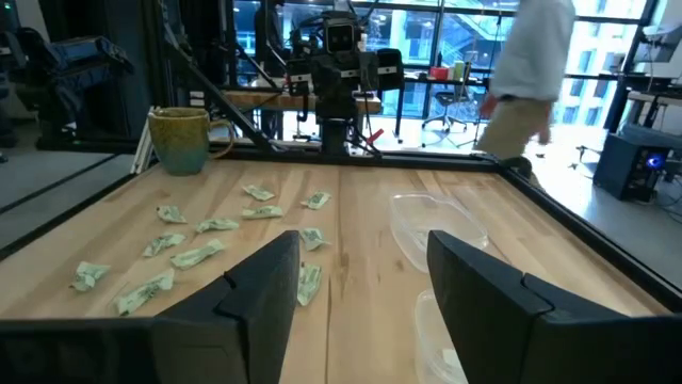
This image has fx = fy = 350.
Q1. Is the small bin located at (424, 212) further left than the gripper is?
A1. nope

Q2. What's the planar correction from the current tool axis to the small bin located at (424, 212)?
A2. 115 mm right, 156 mm down

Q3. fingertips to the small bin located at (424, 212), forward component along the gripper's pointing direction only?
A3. approx. 371 mm

